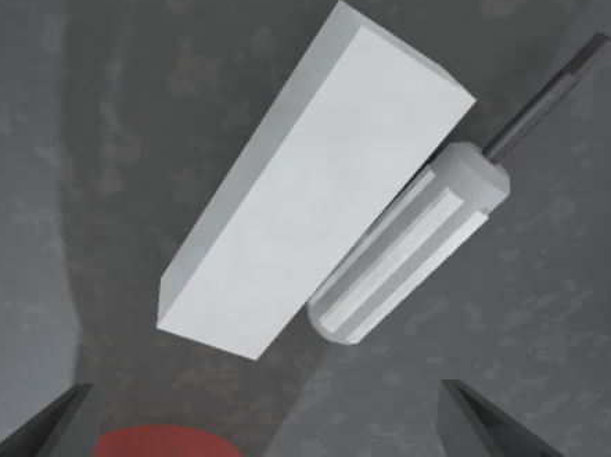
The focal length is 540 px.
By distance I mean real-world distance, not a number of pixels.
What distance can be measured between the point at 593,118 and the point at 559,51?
2.4cm

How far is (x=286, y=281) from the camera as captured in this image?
139mm

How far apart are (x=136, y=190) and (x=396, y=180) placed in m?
0.066

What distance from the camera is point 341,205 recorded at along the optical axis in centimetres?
12.8

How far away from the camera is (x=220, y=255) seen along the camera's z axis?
131 mm

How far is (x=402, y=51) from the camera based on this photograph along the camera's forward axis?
10.8 centimetres

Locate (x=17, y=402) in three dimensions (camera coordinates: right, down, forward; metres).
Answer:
(-0.099, 0.060, 0.180)

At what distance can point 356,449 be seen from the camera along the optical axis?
0.228 metres

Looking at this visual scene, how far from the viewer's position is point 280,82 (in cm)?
12.8

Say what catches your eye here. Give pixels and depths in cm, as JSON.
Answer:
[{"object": "block", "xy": [308, 183], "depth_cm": 12.3}, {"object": "screwdriver", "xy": [432, 218], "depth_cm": 13.6}]

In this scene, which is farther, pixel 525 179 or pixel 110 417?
pixel 110 417

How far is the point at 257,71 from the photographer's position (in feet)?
0.412

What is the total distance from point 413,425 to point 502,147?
13.3cm

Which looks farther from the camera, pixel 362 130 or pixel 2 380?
pixel 2 380

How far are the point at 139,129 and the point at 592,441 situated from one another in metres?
0.237

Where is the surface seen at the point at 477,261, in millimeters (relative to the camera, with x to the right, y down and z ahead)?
(53, 10, 174)

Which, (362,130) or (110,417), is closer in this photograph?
(362,130)

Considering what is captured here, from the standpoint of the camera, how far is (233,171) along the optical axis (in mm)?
137
